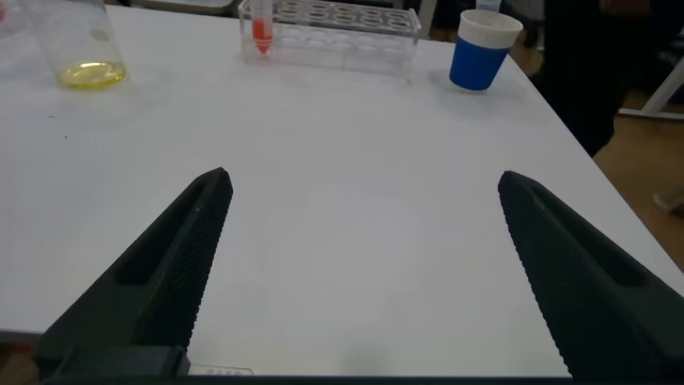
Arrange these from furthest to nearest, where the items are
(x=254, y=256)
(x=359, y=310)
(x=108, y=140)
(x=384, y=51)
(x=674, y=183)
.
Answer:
(x=674, y=183)
(x=384, y=51)
(x=108, y=140)
(x=254, y=256)
(x=359, y=310)

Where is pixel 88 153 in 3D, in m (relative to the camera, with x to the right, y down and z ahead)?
(-0.240, -0.041, 0.328)

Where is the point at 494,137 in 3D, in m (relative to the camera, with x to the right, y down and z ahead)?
(0.186, -0.070, 0.413)

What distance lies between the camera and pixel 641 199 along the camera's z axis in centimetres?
150.5

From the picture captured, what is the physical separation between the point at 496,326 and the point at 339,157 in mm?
209

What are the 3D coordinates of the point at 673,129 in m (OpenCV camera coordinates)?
(1.952, -0.387, 2.001)

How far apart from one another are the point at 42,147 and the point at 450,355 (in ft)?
1.319

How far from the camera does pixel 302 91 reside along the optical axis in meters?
0.452

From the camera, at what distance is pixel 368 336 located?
228mm

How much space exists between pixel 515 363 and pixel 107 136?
0.409 m

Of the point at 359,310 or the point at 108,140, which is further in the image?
the point at 108,140

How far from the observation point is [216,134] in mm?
370

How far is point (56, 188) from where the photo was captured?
0.294 m

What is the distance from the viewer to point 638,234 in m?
0.314

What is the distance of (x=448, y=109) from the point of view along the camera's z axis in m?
0.453

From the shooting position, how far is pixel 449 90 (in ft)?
1.611

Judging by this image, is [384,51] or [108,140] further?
[384,51]

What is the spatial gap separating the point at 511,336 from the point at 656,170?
2.054 metres

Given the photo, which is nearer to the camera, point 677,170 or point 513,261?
point 513,261

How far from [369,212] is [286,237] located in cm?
7.7

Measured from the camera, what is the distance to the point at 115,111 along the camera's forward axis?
1.251 feet

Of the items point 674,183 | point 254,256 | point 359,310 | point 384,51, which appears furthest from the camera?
point 674,183

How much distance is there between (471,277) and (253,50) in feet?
1.407
